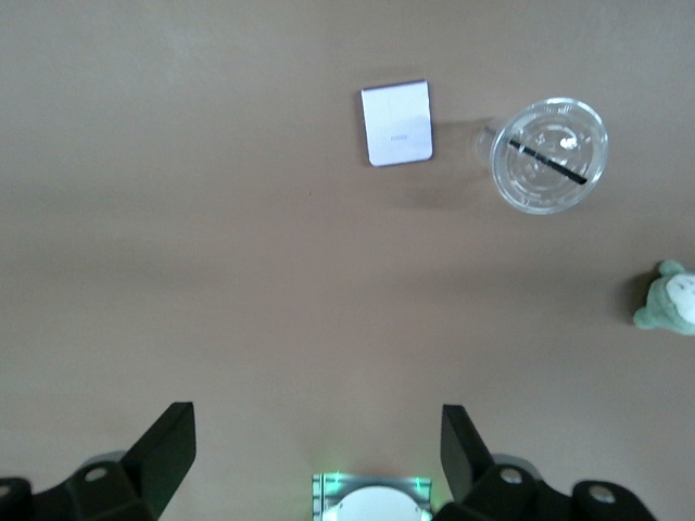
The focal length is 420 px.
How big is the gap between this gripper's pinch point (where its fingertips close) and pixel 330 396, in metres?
0.493

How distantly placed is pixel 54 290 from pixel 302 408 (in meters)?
0.393

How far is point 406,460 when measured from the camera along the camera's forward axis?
67.6cm

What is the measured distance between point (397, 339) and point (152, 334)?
0.354 meters

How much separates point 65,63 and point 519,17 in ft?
1.678

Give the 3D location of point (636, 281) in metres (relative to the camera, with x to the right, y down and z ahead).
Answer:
(0.381, 0.026, 0.553)

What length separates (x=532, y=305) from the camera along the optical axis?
1.872 feet

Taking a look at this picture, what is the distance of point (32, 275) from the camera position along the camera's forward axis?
0.577 meters

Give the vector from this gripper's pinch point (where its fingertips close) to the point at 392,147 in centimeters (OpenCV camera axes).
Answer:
(6.0, -19.5, 32.9)

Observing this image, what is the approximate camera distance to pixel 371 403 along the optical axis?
25.08 inches

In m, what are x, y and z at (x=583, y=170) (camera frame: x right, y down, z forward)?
(0.204, -0.080, 0.365)

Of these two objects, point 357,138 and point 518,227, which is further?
point 518,227

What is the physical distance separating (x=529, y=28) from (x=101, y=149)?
51.6cm

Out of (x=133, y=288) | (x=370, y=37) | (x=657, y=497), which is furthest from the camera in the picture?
(x=657, y=497)

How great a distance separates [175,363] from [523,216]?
53.1cm

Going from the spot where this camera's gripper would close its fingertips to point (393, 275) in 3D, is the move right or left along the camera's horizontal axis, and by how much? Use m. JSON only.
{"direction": "right", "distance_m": 0.069}

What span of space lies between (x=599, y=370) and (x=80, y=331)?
757 mm

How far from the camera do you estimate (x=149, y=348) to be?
615 millimetres

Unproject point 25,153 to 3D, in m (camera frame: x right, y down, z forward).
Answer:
(-0.403, -0.135, 0.516)

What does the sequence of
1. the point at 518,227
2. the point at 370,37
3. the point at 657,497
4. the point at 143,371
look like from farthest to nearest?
the point at 657,497 > the point at 143,371 > the point at 518,227 > the point at 370,37

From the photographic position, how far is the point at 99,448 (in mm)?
689

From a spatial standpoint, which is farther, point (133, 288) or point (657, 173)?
point (133, 288)

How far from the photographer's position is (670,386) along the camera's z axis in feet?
2.000

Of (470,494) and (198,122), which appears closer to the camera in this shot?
(470,494)

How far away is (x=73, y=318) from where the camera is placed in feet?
1.970

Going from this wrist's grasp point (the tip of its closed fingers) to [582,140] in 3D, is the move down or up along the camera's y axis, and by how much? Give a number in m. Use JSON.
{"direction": "up", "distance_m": 0.164}

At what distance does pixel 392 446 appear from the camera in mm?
666
